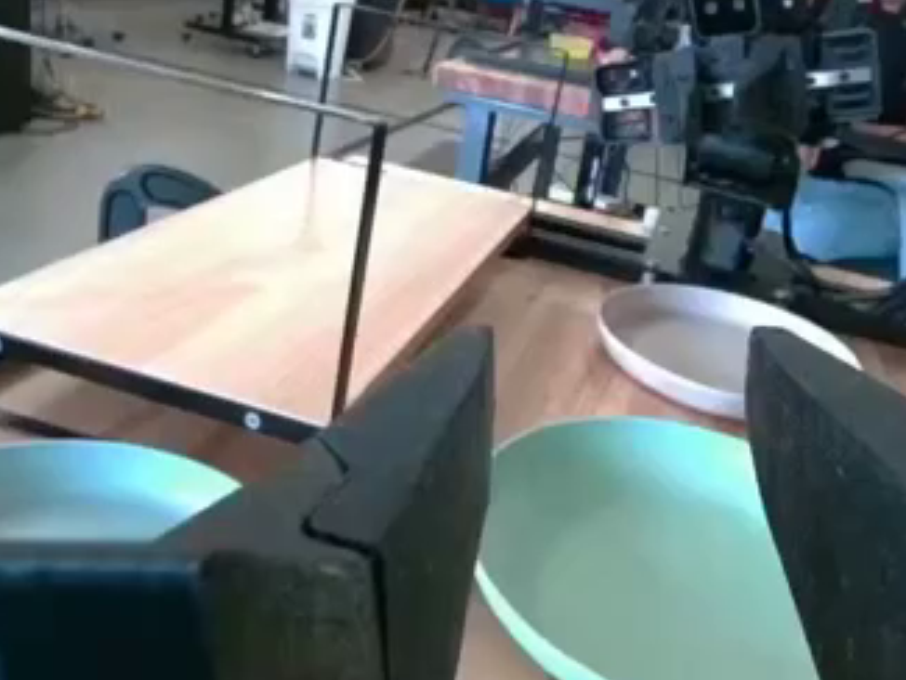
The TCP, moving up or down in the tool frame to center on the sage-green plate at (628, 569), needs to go 23.0 centimetres down.
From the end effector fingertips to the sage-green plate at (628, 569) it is 32.2 centimetres.
